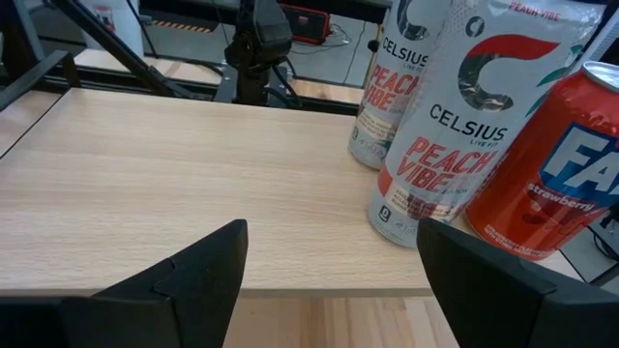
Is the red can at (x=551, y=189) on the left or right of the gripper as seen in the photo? right
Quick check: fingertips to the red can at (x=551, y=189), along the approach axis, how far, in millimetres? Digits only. 66
